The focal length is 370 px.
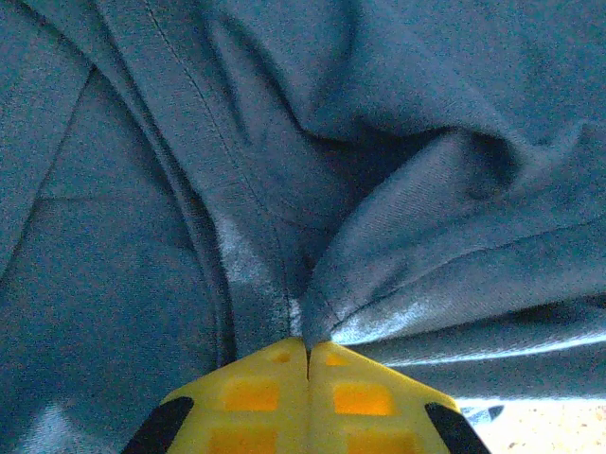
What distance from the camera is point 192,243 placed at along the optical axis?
0.408 feet

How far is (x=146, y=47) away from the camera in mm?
119

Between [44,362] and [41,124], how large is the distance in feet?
0.245

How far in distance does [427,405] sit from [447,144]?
0.080m

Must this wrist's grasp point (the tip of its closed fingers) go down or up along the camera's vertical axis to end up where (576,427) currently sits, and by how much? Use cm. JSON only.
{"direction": "down", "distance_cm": 8.4}

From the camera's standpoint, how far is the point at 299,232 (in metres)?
0.127

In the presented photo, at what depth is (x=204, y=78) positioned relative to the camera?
0.398 feet

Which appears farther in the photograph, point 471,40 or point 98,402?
point 471,40

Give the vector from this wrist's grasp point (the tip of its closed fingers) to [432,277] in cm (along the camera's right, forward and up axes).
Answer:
(3.5, 1.1, 2.0)

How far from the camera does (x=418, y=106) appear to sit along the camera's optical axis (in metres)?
0.113

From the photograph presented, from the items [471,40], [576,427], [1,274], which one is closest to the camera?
[1,274]

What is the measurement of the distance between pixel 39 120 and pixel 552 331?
17.4 centimetres

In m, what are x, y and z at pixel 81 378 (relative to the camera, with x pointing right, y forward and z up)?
(-0.069, 0.113, -0.047)

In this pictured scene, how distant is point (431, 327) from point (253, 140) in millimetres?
82

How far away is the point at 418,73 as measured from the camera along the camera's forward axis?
0.374 ft

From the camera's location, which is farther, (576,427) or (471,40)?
(576,427)

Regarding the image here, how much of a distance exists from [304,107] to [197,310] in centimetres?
7.7

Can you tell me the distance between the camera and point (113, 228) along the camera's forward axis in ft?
0.404

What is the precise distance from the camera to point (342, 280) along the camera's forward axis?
10.1cm

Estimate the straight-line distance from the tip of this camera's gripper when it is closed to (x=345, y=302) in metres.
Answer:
0.018

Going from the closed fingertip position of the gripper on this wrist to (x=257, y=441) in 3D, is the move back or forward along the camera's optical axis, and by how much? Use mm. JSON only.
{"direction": "back", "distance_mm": 34}

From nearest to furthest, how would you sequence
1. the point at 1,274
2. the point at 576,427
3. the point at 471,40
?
1. the point at 1,274
2. the point at 471,40
3. the point at 576,427

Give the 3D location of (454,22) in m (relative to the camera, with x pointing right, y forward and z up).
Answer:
(0.063, 0.152, 0.085)

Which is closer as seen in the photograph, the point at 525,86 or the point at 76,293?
the point at 76,293

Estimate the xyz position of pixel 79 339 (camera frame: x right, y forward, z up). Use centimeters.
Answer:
(-7.1, 11.6, -3.6)

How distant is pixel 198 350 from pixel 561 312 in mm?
116

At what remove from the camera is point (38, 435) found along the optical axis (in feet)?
0.353
